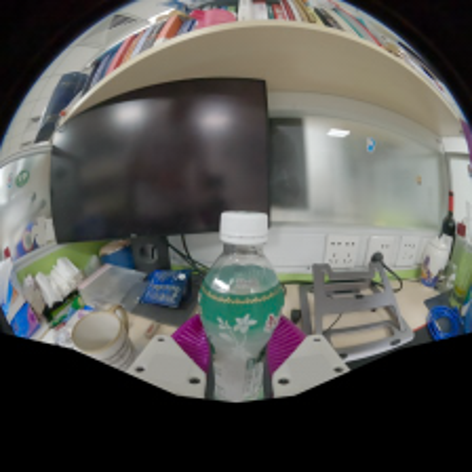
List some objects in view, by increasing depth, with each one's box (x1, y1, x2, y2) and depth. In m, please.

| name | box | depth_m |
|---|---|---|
| white ceramic mug | [72, 306, 135, 371] | 0.190 |
| black monitor | [51, 78, 270, 242] | 0.306 |
| grey laptop stand | [299, 261, 413, 362] | 0.316 |
| blue snack packet | [139, 270, 192, 308] | 0.351 |

